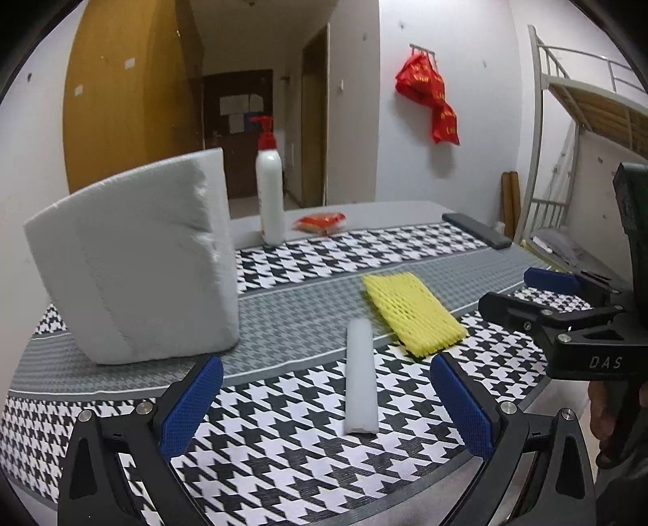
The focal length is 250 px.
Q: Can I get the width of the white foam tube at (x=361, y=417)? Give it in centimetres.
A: 2.3 centimetres
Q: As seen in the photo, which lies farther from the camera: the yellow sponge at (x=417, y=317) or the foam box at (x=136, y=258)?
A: the yellow sponge
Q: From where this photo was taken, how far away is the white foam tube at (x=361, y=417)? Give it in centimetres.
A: 15.0 centimetres
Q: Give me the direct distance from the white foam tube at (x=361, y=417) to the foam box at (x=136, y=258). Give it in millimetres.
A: 189 millimetres
